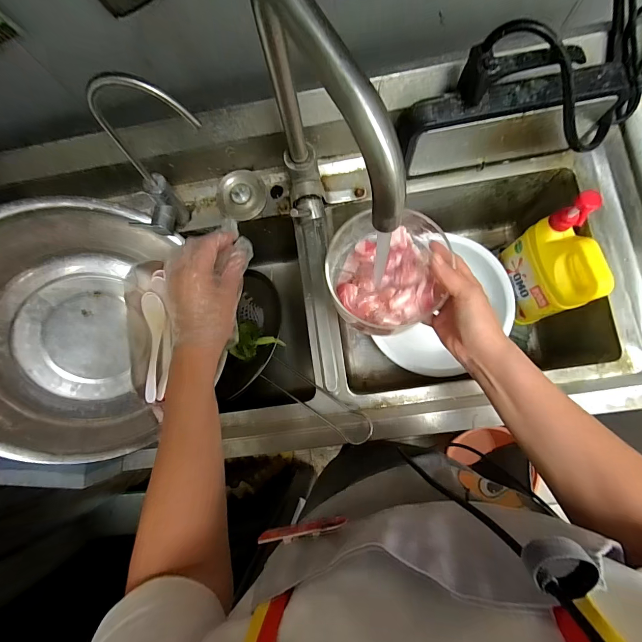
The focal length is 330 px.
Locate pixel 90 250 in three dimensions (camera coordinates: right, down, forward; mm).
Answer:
(-400, -122, 568)

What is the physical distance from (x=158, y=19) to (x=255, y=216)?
10.74 inches

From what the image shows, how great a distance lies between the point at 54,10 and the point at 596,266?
785mm

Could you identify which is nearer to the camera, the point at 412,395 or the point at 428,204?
the point at 412,395

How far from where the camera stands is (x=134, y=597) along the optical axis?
0.247m

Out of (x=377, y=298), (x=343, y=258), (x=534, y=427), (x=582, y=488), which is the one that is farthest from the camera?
(x=343, y=258)

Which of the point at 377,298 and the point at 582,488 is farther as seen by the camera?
the point at 377,298

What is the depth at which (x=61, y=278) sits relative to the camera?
1.814 ft

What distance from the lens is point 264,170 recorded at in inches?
21.96

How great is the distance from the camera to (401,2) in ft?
1.572

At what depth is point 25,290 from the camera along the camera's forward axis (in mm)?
506

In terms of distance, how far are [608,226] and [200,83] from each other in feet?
2.191

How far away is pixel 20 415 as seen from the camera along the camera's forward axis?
1.493 feet

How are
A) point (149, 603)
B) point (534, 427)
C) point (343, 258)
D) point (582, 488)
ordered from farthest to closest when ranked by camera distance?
point (343, 258) > point (534, 427) > point (582, 488) > point (149, 603)

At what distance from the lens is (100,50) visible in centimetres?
45.6

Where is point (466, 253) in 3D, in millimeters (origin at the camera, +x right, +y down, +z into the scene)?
(272, -125, 616)

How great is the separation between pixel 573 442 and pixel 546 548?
0.160m

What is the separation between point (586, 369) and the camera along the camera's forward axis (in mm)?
480

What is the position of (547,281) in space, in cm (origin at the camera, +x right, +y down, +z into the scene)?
(36.5, -6.4, 53.0)

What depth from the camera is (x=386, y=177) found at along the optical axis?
8.27 inches

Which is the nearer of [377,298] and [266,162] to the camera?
[377,298]

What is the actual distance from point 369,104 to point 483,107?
326mm

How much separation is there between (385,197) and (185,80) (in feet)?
1.548
